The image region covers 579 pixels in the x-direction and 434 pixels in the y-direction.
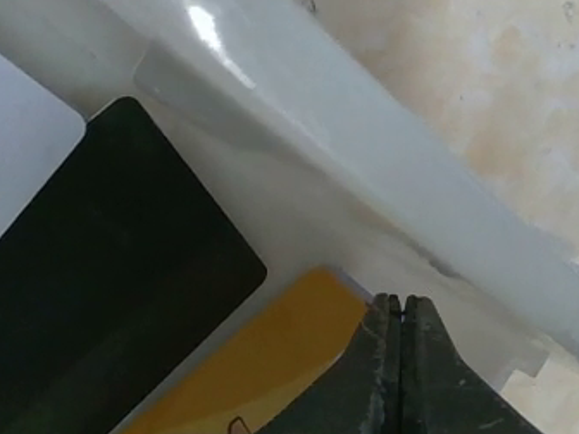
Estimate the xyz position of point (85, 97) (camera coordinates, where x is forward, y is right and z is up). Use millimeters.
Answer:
(139, -35, 21)

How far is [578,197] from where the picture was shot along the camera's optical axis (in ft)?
0.705

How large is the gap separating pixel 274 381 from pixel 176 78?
0.213 feet

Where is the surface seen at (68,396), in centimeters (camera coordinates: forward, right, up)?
(15.0, -4.1, -3.4)

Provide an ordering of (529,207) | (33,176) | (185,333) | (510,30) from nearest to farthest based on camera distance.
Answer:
(33,176) → (185,333) → (510,30) → (529,207)

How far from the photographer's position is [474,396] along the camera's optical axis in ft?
0.308

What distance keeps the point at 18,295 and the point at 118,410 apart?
0.034 metres

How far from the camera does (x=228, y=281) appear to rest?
159mm

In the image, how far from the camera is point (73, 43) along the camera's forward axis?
0.445ft

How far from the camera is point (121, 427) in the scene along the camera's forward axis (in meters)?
0.162

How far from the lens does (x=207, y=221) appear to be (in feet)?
0.501

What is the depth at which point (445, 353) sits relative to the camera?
11.2 cm

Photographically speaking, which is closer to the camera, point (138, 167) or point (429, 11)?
point (138, 167)

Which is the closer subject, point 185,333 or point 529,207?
point 185,333

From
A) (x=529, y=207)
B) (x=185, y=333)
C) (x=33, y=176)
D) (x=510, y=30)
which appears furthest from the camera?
(x=529, y=207)

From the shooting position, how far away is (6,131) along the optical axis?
12.6 centimetres

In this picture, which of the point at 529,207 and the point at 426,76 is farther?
the point at 529,207

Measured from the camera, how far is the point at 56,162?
132 mm

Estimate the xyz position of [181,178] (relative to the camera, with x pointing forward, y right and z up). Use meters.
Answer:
(0.148, -0.020, 0.007)

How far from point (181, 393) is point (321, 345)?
1.23 inches

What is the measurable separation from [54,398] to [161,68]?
0.215 ft
